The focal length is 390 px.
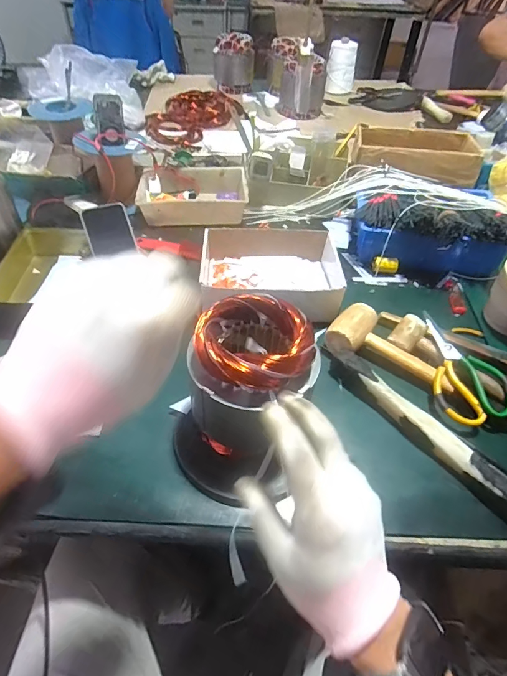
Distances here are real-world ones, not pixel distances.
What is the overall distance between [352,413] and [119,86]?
1.272 meters

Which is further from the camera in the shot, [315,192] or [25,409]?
[315,192]

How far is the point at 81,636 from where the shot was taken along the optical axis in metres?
0.501

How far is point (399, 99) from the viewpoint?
1.538 metres

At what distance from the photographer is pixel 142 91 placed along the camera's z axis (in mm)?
1584

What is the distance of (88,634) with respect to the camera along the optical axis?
1.658 ft

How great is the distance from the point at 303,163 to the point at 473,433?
2.216ft

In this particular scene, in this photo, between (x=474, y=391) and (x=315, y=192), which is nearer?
(x=474, y=391)

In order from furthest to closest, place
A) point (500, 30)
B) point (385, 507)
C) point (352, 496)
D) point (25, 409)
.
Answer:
1. point (500, 30)
2. point (385, 507)
3. point (352, 496)
4. point (25, 409)

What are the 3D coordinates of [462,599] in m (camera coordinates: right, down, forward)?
(0.492, 0.616, 0.924)

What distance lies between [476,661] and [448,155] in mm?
1182

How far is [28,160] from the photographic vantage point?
2.963 feet

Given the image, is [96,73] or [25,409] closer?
[25,409]

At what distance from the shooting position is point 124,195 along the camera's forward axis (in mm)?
931

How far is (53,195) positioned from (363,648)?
38.50 inches

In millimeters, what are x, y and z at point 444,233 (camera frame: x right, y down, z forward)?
(349, -191, 717)

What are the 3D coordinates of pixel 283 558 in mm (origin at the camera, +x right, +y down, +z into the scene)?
(20, 149, 265)

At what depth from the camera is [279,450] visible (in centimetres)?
26.4

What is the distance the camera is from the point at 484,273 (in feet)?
2.655

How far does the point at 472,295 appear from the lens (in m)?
0.779

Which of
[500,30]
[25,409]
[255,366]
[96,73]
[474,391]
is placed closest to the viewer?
[25,409]

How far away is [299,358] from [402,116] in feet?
4.678

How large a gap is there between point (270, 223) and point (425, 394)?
52.8cm
